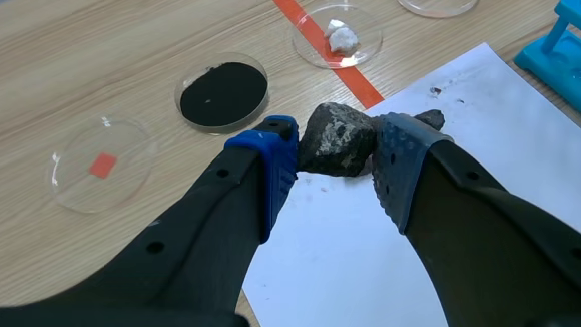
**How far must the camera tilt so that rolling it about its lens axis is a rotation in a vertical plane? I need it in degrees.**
~61°

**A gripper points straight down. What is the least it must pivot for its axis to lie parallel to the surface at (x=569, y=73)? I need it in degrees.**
~88°

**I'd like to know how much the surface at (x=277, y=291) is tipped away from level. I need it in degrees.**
~0°

